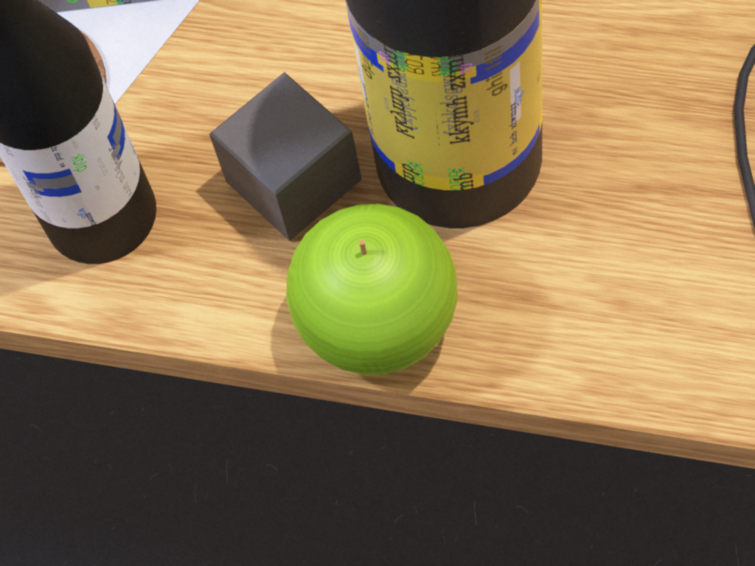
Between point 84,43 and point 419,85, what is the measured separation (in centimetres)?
15.3

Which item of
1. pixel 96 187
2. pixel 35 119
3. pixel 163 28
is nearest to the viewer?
pixel 35 119

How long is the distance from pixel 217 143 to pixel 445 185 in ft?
0.385

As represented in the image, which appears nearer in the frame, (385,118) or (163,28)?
(385,118)

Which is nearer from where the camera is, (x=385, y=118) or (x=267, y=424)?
(x=385, y=118)

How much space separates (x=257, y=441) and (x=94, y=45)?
0.723 metres

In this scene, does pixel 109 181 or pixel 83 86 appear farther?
pixel 109 181

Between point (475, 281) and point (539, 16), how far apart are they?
0.155 m

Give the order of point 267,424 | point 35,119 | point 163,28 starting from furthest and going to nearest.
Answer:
point 267,424 → point 163,28 → point 35,119

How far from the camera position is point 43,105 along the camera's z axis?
0.709m

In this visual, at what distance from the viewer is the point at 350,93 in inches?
34.18

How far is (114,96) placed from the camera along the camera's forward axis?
2.890 feet

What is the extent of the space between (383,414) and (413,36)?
909 mm

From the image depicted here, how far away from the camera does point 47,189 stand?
766 millimetres

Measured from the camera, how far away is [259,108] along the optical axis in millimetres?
808

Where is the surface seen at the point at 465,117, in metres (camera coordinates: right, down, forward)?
(0.040, -0.075, 0.731)

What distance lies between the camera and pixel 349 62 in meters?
0.877

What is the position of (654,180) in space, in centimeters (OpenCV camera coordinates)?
(14.3, -5.3, 82.7)

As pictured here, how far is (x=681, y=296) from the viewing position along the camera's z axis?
0.797 metres

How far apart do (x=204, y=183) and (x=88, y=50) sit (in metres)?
0.142

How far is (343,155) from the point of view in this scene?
80.9cm

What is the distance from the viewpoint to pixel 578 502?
4.917ft

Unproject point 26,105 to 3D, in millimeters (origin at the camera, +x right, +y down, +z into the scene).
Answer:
(-155, -78, 706)
